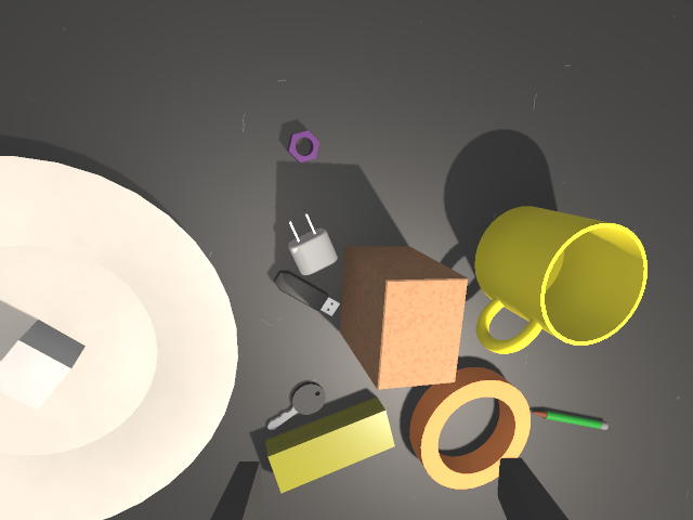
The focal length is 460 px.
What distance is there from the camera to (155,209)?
0.963ft

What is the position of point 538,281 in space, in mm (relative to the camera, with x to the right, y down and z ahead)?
(130, 14, 311)

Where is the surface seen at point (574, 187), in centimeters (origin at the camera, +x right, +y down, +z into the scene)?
(19.6, -6.2, 39.6)

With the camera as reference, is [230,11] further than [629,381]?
No

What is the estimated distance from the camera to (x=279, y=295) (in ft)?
1.141

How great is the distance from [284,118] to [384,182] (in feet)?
0.287

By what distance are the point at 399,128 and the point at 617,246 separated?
0.185 metres

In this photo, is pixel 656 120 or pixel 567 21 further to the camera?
pixel 656 120

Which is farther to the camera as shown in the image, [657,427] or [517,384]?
[657,427]

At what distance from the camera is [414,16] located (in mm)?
324

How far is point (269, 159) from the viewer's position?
12.65 inches

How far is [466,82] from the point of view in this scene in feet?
1.137

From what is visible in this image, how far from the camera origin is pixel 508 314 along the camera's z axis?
1.345 feet

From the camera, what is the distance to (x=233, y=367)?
0.334 meters

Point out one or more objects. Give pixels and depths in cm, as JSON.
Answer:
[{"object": "mug", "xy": [575, 283], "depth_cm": 38.9}, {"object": "key", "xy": [302, 403], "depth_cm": 37.2}, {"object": "nut", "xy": [312, 150], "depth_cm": 31.9}, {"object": "plug", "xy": [312, 249], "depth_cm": 32.3}, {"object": "block", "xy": [329, 444], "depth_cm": 36.8}, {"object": "box", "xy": [402, 315], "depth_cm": 27.6}]

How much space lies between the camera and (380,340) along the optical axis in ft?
0.912

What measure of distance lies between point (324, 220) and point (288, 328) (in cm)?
8.8

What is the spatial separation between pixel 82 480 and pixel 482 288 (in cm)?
33.8
